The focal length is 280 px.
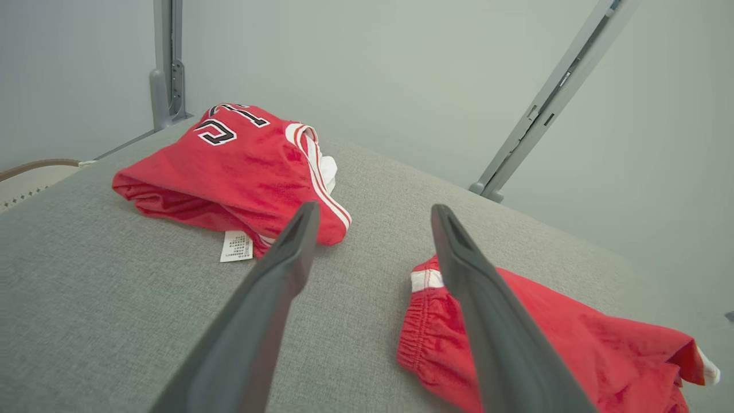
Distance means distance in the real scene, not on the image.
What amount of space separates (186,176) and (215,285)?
8.8cm

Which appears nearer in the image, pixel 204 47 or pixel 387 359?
pixel 387 359

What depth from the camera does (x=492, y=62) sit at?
696mm

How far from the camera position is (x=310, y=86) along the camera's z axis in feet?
2.63

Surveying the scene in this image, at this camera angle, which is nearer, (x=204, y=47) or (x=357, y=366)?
(x=357, y=366)

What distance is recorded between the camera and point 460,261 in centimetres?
8.1

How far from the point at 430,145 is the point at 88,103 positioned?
818 millimetres

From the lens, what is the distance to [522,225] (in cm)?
46.1

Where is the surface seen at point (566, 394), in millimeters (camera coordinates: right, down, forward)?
(38, 37, 51)

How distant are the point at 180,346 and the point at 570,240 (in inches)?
22.85

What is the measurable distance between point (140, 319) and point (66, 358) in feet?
0.14

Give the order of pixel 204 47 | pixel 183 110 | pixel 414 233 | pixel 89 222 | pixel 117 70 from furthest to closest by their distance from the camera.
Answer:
pixel 183 110 > pixel 204 47 > pixel 117 70 > pixel 414 233 > pixel 89 222

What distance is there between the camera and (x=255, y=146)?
0.763ft

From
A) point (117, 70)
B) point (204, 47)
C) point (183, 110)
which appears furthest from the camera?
point (183, 110)

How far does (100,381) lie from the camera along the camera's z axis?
0.504 ft

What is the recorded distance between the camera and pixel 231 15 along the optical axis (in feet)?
2.39

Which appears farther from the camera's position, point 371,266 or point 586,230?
point 586,230

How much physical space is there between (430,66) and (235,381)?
2.602 ft

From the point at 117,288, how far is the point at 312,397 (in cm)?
15.7

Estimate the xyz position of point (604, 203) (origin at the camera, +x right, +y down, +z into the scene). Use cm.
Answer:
(73.5, 1.7, 84.3)

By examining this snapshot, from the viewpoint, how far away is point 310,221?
95 mm

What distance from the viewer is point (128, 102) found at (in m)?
0.65

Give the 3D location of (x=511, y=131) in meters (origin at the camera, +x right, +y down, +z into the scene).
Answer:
(0.408, -0.189, 0.782)
